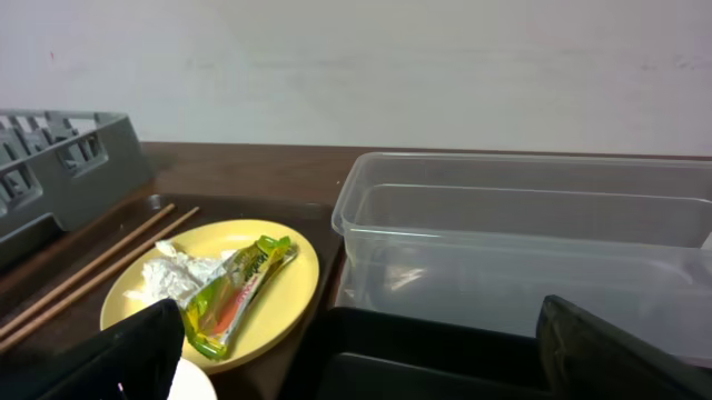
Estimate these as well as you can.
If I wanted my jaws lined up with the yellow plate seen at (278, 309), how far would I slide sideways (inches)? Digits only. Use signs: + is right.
-2.6
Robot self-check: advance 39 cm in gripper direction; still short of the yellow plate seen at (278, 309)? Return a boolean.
False
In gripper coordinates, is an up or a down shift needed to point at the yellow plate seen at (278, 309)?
down
